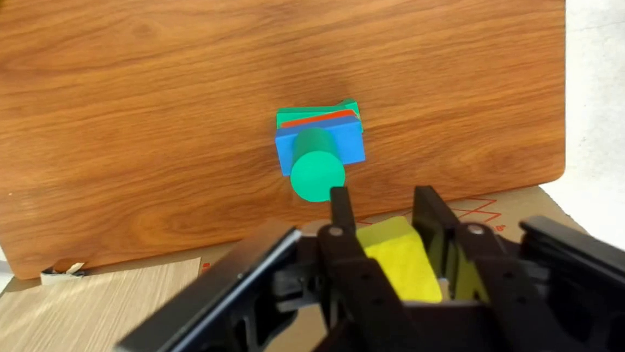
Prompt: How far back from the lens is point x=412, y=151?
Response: 401 mm

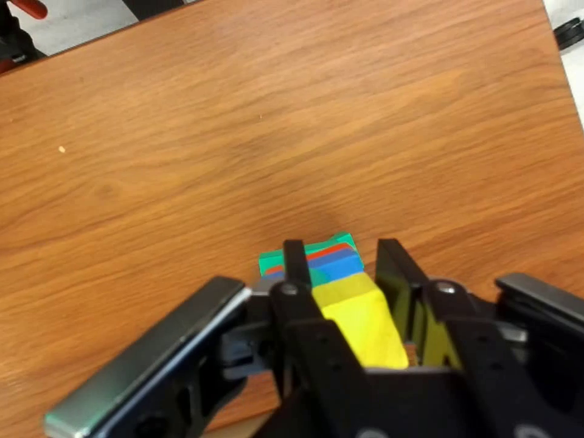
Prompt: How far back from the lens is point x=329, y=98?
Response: 363 mm

